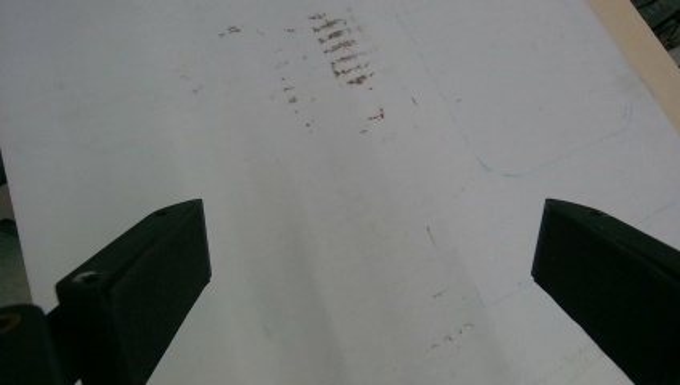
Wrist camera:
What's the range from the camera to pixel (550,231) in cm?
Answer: approximately 9 cm
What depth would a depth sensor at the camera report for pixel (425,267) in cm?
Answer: approximately 24 cm
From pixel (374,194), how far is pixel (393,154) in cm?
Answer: approximately 4 cm
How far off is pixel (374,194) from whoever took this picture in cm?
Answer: approximately 25 cm
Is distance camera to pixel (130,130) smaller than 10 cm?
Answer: no
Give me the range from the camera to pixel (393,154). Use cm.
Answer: approximately 26 cm
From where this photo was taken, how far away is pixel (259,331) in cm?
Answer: approximately 21 cm
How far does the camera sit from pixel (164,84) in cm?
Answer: approximately 24 cm
